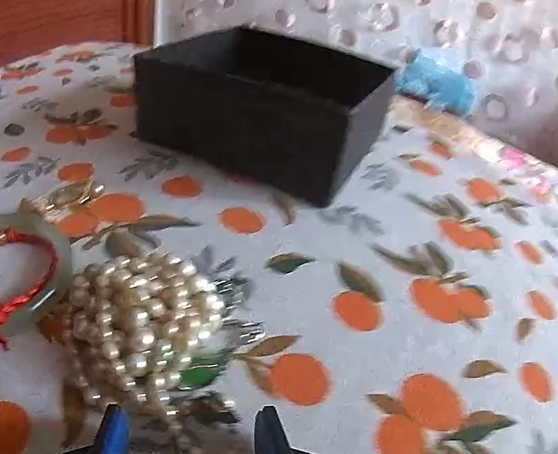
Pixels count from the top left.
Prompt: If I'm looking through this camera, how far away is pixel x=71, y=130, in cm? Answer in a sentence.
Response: In camera coordinates, pixel x=71, y=130 has a depth of 26.0 centimetres.

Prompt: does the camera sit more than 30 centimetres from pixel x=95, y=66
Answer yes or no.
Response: yes

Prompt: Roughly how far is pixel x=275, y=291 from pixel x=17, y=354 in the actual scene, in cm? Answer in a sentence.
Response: Taking depth into account, pixel x=275, y=291 and pixel x=17, y=354 are 10.3 centimetres apart.

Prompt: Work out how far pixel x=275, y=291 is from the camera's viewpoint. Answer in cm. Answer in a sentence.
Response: In this image, the depth of pixel x=275, y=291 is roughly 17.2 centimetres.

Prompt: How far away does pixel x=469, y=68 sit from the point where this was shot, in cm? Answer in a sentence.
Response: The estimated depth of pixel x=469, y=68 from the camera is 183.4 centimetres.

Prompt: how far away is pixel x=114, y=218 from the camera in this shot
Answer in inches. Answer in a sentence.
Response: From the lens, pixel x=114, y=218 is about 7.6 inches away.

